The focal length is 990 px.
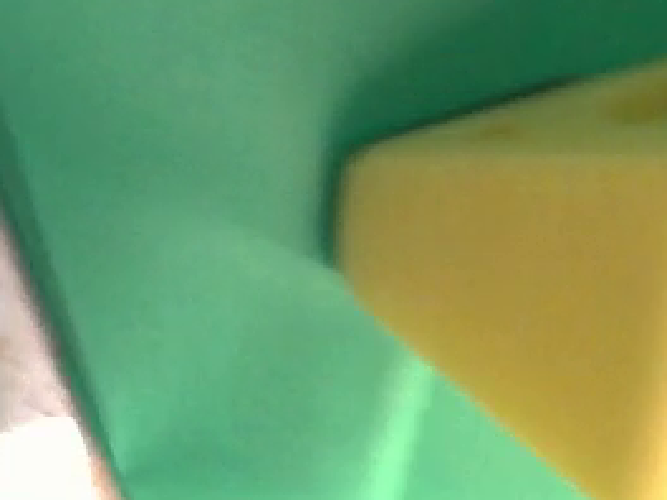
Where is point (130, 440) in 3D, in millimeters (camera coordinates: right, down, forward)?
(-23, 22, 112)

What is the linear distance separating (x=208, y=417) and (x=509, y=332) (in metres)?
0.043

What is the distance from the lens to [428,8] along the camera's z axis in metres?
0.095

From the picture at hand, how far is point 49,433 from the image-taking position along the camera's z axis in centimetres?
10.5

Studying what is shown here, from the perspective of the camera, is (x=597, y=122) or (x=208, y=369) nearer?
(x=597, y=122)

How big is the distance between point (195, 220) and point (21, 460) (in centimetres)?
3.2

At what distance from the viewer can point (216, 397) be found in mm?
114

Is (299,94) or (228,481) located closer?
(299,94)

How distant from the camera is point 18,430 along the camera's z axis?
102mm

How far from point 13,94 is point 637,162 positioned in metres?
0.056

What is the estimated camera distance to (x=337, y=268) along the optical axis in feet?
0.366

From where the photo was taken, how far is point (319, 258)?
0.361 feet

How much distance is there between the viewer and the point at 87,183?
9.7cm

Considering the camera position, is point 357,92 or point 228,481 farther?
point 228,481

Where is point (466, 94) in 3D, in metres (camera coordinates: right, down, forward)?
(0.013, -0.016, 0.101)

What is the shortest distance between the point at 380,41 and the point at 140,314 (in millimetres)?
39

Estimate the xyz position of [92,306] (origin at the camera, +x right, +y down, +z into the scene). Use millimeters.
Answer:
(-26, 6, 103)

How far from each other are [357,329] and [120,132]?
0.038 m

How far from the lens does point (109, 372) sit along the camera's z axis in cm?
10.7

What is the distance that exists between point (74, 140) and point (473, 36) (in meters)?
0.040

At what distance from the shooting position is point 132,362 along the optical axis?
0.108m
